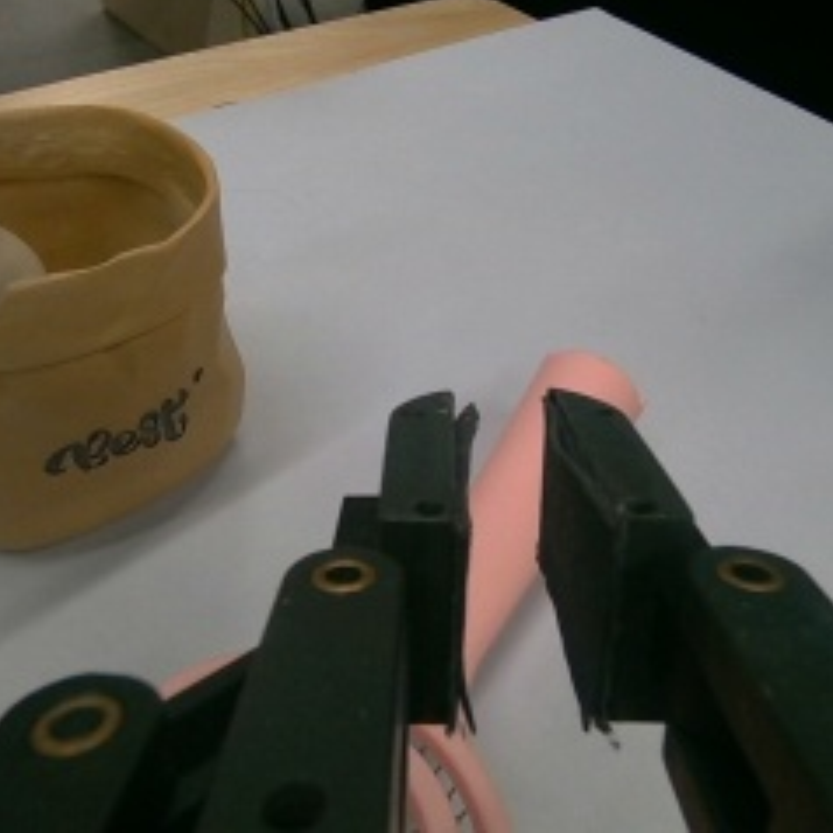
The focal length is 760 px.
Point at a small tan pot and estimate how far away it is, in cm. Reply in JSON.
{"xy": [61, 407], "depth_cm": 15.3}
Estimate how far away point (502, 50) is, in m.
0.429
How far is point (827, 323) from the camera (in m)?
0.290
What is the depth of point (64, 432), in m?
0.157
